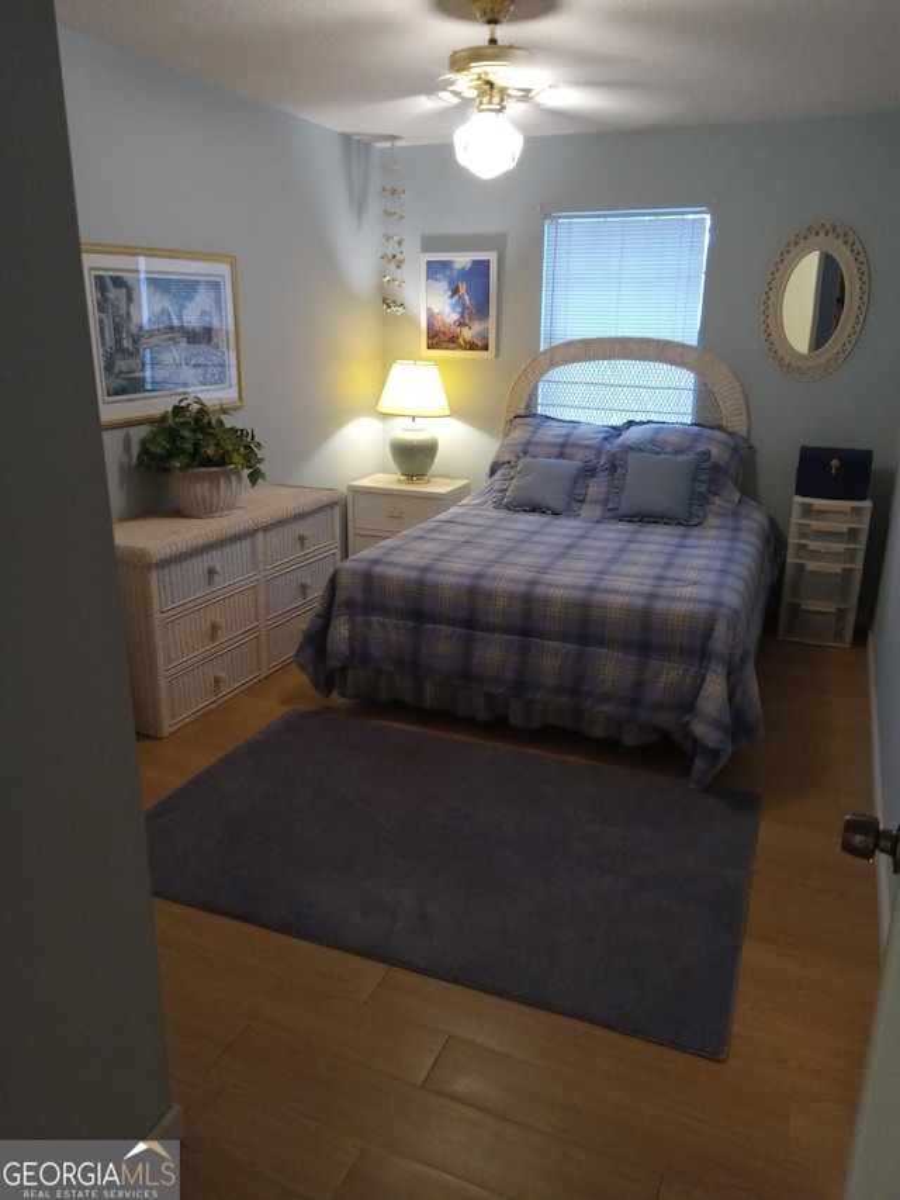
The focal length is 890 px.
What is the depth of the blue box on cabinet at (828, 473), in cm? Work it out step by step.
Endpoints: (795, 473), (871, 473)
True size ≈ 34.4 cm
Apparent size = 871 - 795 = 76 px
Depth = focal length * true size / apparent size = 890 * 34.4 / 76 = 402.8 cm
